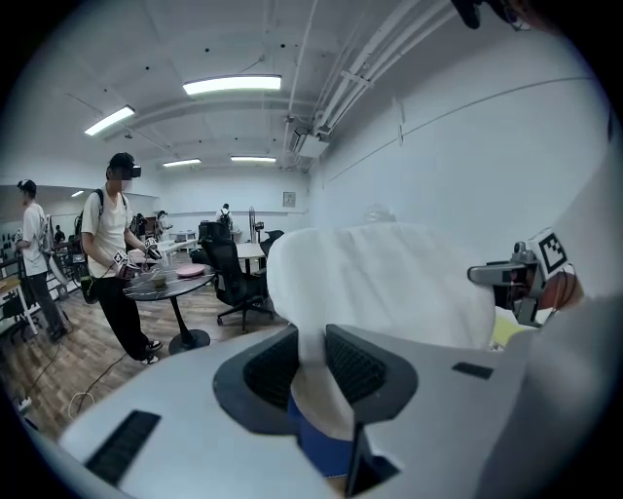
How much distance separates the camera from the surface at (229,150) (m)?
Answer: 4.00 meters
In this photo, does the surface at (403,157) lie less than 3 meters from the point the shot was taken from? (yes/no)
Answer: yes
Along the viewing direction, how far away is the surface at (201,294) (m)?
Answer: 2.18 meters
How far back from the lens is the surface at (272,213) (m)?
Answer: 5.78 meters
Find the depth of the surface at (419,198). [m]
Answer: 1.17 meters
